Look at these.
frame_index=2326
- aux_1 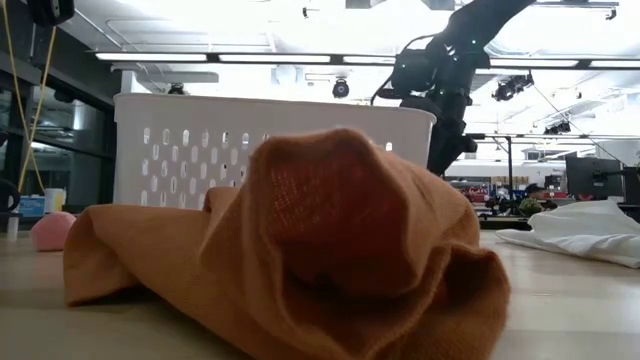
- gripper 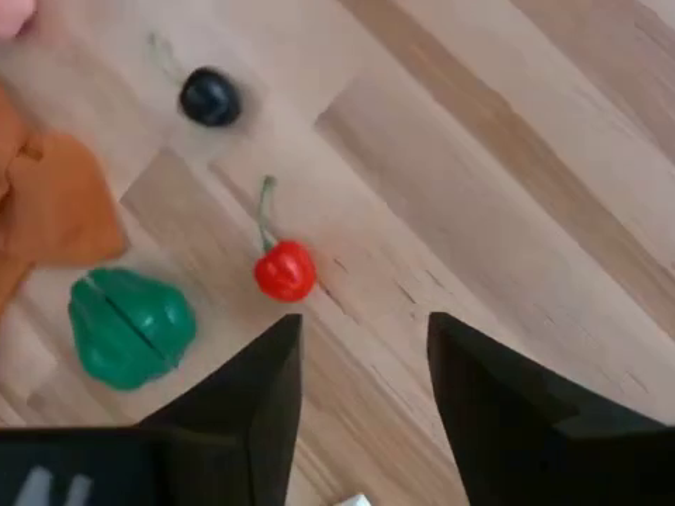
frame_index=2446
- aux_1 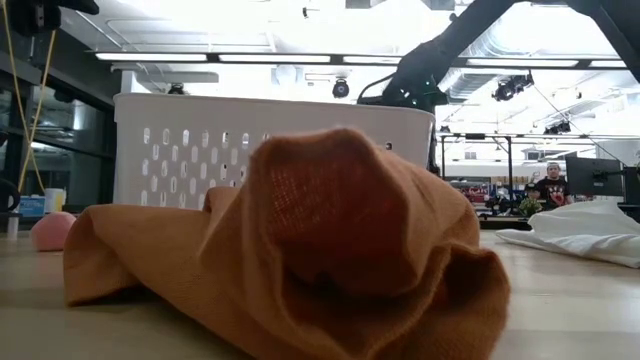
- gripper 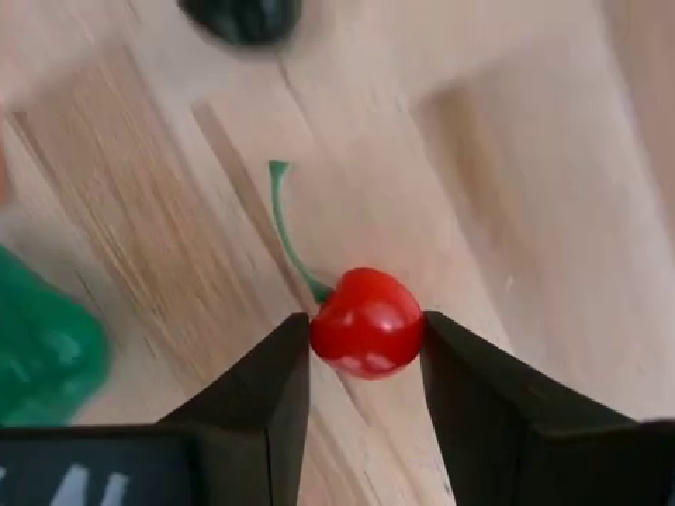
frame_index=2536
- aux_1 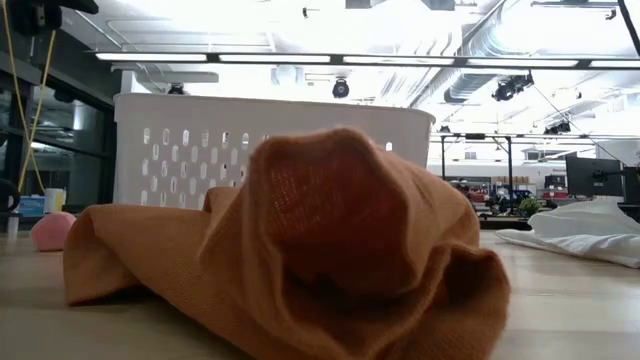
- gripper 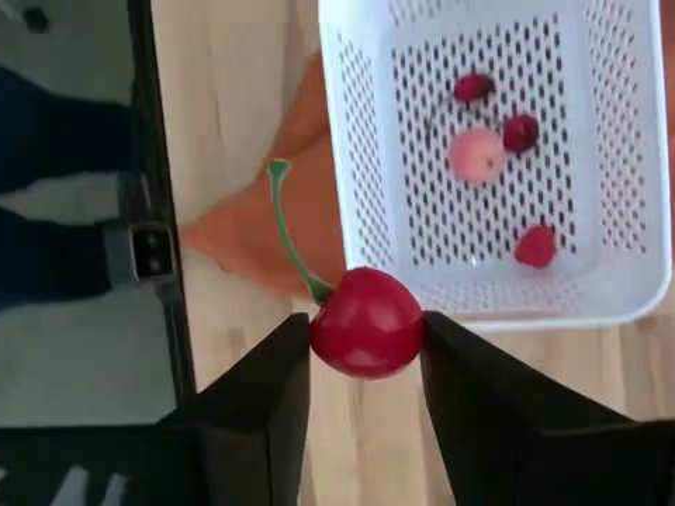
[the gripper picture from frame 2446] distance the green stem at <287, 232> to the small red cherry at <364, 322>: 3.2 cm
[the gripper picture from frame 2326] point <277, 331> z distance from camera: 9.3 cm
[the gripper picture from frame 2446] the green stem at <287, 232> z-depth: 11.7 cm
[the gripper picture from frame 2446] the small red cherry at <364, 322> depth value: 10.2 cm
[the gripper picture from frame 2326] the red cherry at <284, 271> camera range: 18.9 cm
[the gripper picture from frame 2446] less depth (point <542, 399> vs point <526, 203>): point <542, 399>
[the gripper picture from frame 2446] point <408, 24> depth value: 10.1 cm
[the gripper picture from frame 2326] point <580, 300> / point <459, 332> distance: 12.1 cm
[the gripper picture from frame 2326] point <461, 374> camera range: 8.4 cm
